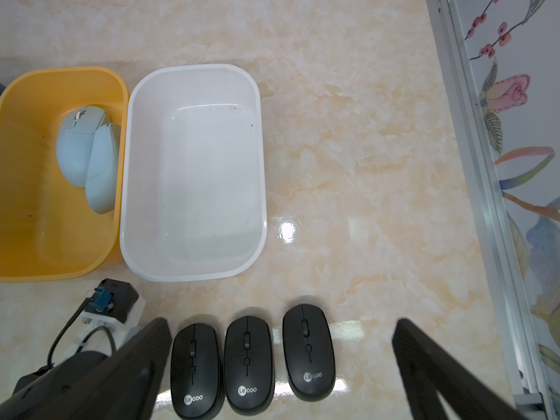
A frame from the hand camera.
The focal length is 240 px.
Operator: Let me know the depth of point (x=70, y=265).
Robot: 315 mm.
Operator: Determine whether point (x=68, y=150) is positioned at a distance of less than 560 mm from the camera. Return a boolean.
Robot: True
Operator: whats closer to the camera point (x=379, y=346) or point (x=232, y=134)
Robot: Point (x=379, y=346).
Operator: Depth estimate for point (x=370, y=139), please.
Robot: 346 mm.
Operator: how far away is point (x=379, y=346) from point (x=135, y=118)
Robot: 407 mm.
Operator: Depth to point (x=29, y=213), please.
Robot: 316 mm.
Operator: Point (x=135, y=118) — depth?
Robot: 293 mm.
